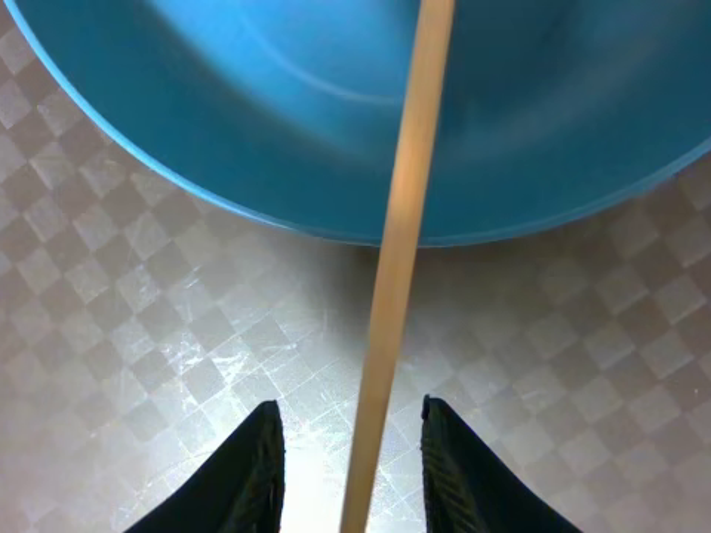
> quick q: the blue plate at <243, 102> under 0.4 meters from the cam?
Yes
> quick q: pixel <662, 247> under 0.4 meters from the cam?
Yes
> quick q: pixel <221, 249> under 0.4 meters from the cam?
Yes
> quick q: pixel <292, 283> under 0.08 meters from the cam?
No
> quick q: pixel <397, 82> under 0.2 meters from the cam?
Yes
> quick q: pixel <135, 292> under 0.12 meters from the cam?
No
